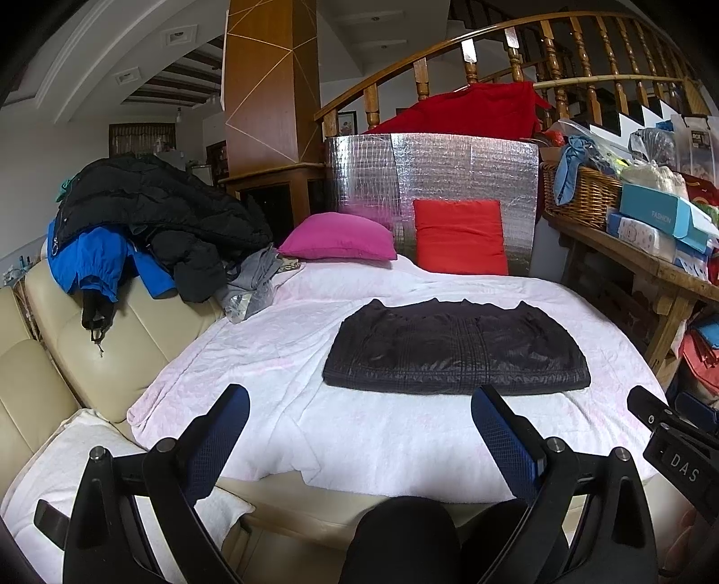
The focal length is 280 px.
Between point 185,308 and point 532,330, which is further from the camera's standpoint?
point 185,308

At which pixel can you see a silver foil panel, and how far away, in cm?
[431,171], 108.3 cm

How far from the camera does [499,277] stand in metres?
0.922

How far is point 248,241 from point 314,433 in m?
0.662

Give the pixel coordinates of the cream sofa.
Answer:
[67,351]

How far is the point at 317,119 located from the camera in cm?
109.9

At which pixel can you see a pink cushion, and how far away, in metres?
[341,238], 0.877 metres

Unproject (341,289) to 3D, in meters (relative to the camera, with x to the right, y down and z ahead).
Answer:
(-0.053, -0.059, 0.873)

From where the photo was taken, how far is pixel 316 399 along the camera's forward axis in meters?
0.455

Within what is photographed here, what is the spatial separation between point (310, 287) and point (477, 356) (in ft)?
1.979

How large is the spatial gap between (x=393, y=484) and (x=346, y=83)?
4630 mm

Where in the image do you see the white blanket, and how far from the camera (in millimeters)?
(269,351), 603 millimeters

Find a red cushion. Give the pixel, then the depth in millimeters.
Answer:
(458, 236), 1047 millimeters

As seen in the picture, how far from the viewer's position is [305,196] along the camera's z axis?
1080mm

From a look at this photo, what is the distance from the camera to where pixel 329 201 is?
124.5 cm

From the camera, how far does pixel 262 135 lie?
3.134ft

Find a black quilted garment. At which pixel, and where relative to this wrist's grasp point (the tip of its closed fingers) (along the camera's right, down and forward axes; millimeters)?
(454, 348), offset (164, 34, 317)

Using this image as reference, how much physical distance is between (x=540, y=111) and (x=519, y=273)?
83.5cm

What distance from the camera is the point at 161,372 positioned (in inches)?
20.95

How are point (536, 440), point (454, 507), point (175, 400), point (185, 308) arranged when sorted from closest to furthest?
1. point (536, 440)
2. point (454, 507)
3. point (175, 400)
4. point (185, 308)

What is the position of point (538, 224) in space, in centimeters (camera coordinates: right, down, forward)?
(84.6, -39.4, 104.5)

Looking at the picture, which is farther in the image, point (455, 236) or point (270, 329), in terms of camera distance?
point (455, 236)

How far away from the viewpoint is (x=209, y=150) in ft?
12.495
